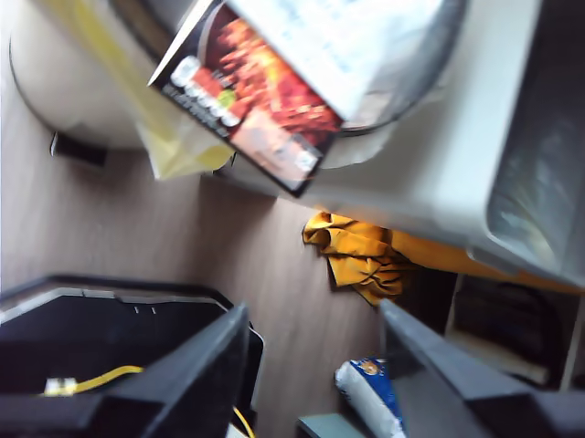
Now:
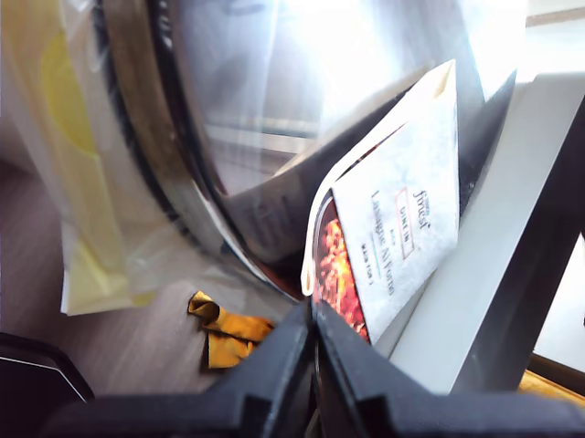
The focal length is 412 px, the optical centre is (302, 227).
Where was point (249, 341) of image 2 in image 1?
[368, 257]
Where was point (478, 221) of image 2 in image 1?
[493, 41]
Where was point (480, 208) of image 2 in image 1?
[494, 29]
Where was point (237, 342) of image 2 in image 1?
[356, 260]
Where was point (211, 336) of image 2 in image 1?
[331, 258]
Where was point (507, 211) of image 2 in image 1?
[518, 20]
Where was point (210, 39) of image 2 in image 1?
out of view
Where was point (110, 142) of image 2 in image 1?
[130, 49]
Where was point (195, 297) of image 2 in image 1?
[305, 228]
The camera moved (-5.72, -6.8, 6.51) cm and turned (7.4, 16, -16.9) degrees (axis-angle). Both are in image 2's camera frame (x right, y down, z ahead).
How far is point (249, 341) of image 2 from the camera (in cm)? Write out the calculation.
Match in image 1: (368, 257)
Lens distortion: small
With the camera's turn undone = (368, 257) rotated by (-7.4, -16, 16.9) degrees = (234, 312)
Shift in y = 312 − 341 = -29 px
Pixels from centre = 312 − 227 = 85 px
Depth = (focal length × move down − pixels from centre × move ahead) / shift = (412 × (-6.8) − 85 × 6.51) / (-29) = (-2801.6 − 553.35) / (-29) = -3354.95 / (-29) = 115.7 cm
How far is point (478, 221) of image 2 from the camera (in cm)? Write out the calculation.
Match in image 1: (493, 41)
Lens distortion: small
With the camera's turn undone = (493, 41) rotated by (-7.4, -16, 16.9) degrees = (395, 154)
Shift in x = 395 − 478 = -83 px
Pixels from centre = 395 − 302 = 93 px
Depth = (focal length × move right − pixels from centre × move ahead) / shift = (412 × (-5.72) − 93 × 6.51) / (-83) = (-2356.64 − 605.43) / (-83) = -2962.07 / (-83) = 35.7 cm
